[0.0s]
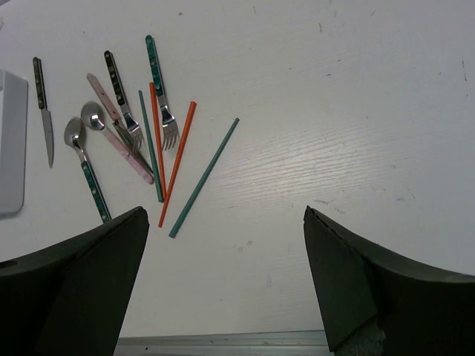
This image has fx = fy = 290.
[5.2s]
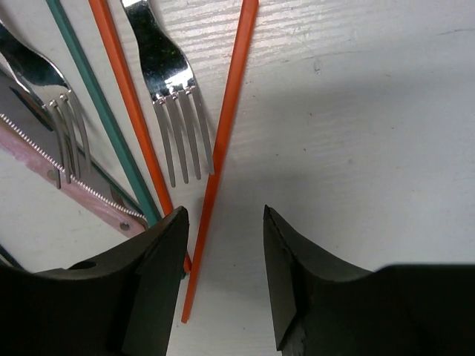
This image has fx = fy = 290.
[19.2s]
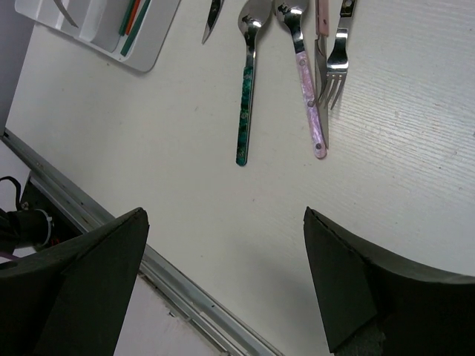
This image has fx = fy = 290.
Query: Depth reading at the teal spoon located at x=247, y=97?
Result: 339 millimeters
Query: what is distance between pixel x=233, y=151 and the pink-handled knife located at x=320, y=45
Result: 151 millimeters
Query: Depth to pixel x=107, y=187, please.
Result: 457 millimeters
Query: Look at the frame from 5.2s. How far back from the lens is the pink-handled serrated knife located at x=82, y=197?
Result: 160 millimeters
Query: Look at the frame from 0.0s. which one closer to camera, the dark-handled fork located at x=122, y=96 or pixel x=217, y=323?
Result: Pixel x=217, y=323
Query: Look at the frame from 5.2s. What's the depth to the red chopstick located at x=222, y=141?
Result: 147 millimeters
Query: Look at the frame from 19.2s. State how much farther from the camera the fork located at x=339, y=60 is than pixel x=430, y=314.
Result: 245 millimeters
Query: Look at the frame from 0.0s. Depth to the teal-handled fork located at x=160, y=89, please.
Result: 441 millimeters
